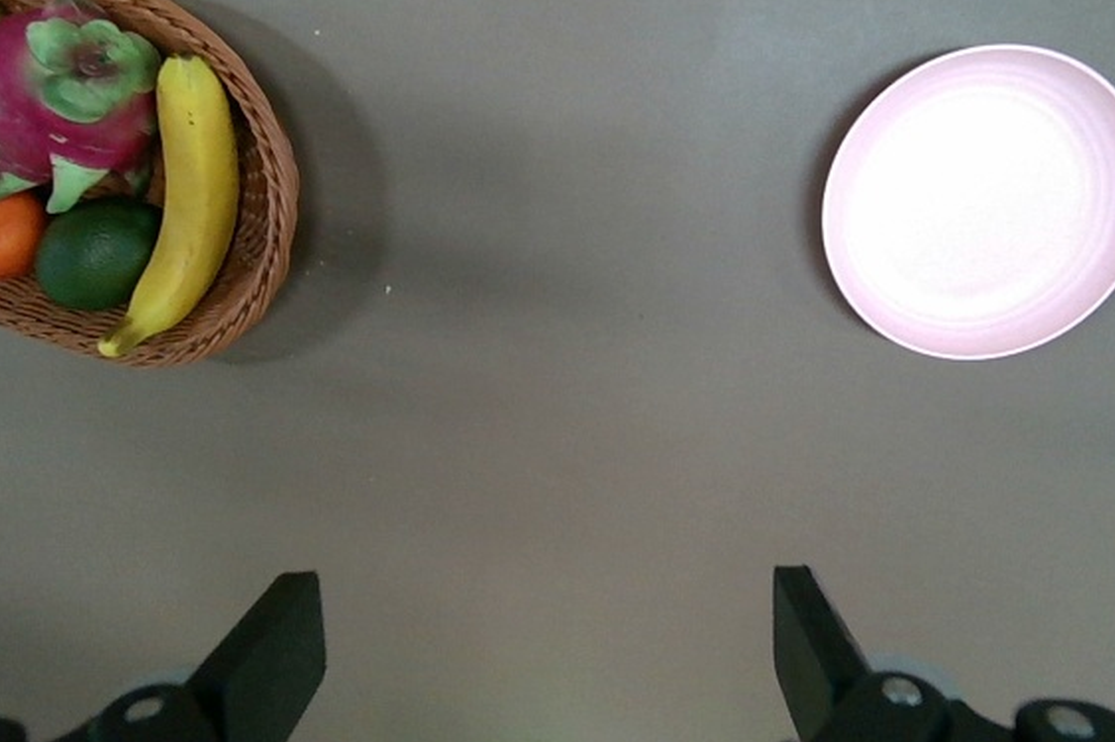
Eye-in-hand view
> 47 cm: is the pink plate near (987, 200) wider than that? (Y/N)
N
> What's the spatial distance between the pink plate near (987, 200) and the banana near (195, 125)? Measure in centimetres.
48.9 cm
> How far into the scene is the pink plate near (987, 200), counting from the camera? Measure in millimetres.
486 mm
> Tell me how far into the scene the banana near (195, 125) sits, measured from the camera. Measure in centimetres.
45.0 cm
